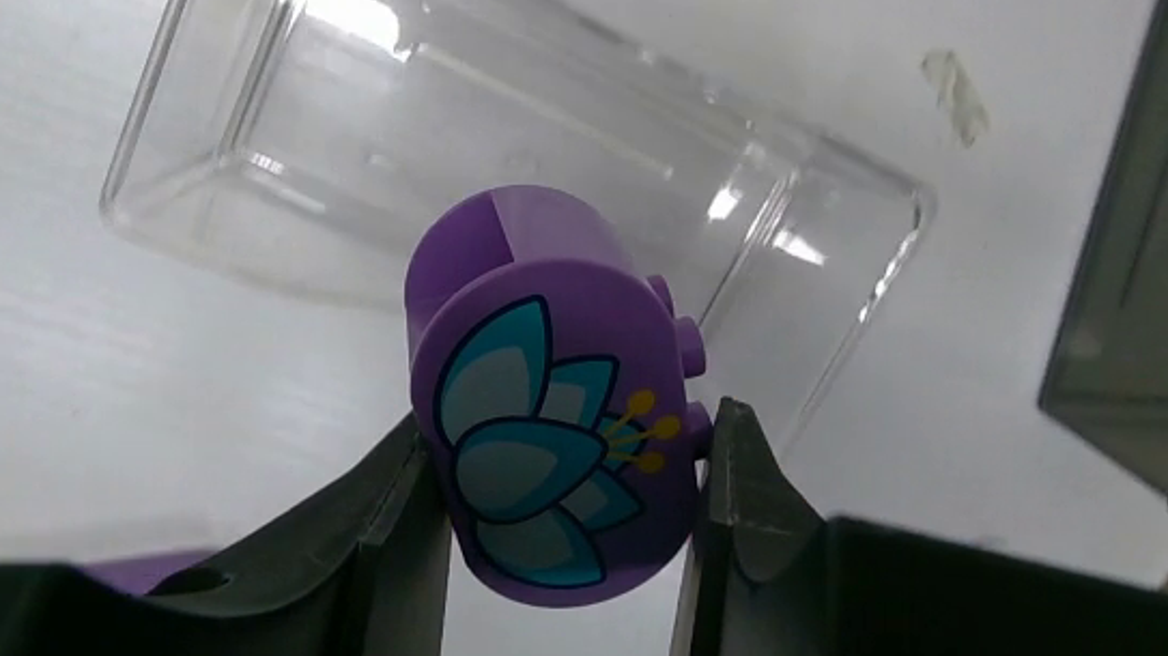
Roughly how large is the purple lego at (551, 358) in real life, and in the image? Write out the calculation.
Physical size ≈ 6.5 cm
Opposite edges: (493, 191), (631, 587)
Size in pixels = √((631 − 493)² + (587 − 191)²) = 419 px
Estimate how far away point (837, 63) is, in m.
0.24
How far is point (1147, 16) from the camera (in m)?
0.24
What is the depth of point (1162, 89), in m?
0.25
